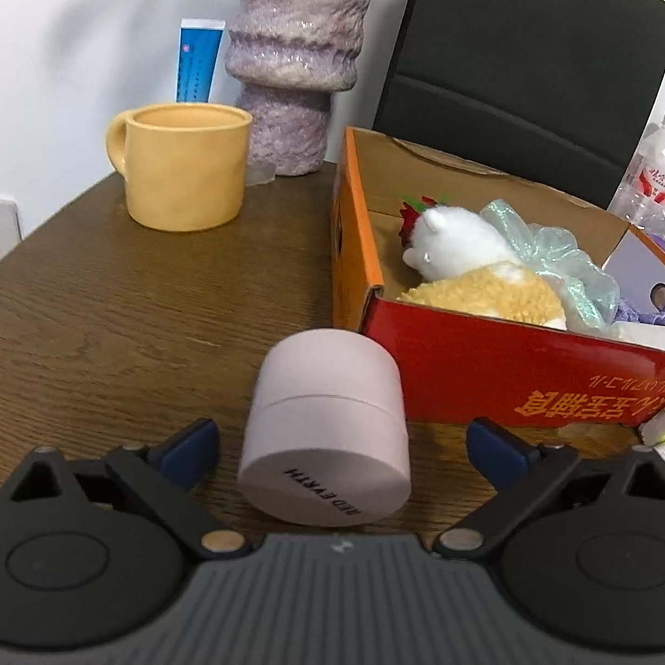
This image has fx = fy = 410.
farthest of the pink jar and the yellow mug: the yellow mug
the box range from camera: 16.6 centimetres
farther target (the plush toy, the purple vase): the purple vase
